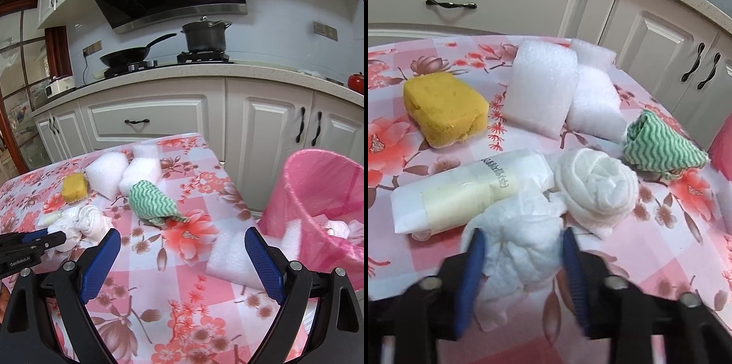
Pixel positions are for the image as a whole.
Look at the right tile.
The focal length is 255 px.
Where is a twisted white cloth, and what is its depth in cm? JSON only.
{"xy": [597, 187], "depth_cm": 14.1}
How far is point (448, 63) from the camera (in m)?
0.27
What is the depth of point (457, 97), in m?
0.18
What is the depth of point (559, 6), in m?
0.48
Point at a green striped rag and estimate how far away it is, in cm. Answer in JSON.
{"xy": [661, 146], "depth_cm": 18.5}
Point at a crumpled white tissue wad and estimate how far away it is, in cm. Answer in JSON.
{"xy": [521, 253], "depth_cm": 11.1}
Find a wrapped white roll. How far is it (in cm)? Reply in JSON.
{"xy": [463, 191], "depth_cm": 12.9}
